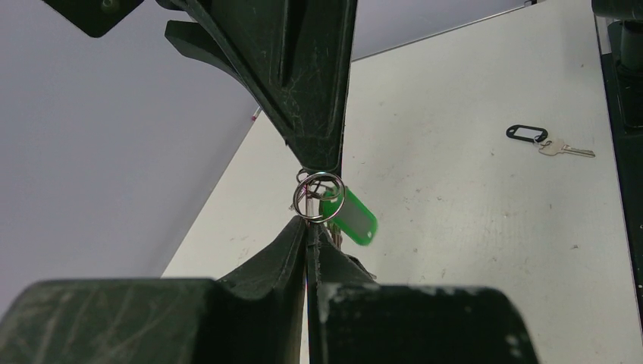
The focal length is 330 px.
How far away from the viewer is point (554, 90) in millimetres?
432

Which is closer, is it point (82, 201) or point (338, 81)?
point (338, 81)

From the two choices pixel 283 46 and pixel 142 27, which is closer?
pixel 283 46

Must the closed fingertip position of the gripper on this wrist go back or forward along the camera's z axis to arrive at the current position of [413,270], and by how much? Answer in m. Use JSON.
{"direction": "forward", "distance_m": 0.234}

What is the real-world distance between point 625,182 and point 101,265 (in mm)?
789

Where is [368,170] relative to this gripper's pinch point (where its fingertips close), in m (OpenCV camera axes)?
(0.083, -0.042, 0.378)

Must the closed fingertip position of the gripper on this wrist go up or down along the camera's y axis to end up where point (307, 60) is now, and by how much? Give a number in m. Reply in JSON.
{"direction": "up", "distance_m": 0.062}

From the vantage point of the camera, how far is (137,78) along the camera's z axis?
0.676 m

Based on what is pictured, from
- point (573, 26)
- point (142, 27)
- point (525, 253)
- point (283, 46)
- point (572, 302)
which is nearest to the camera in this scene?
point (283, 46)

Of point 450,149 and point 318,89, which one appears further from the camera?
point 450,149

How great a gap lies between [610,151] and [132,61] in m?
0.796

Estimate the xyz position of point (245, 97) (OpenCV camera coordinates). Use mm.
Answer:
(-207, -247, 913)

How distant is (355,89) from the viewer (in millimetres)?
702

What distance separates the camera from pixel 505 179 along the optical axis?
15.40 inches

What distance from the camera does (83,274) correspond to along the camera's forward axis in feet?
1.944

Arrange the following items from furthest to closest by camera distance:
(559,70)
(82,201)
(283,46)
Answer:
(82,201)
(559,70)
(283,46)

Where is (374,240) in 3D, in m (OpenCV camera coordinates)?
(0.074, 0.073, 0.437)

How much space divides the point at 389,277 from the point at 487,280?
0.352 feet

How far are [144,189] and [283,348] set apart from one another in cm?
71.1

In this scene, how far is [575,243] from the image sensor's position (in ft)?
1.023

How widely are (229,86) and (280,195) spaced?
414mm

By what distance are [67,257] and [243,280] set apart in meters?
0.662

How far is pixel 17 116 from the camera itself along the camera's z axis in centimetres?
52.2

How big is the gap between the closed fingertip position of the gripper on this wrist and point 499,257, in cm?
27.8

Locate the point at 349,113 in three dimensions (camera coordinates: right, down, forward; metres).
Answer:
(0.061, -0.146, 0.659)

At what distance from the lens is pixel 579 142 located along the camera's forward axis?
0.371 metres

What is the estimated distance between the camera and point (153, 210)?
2.290 feet
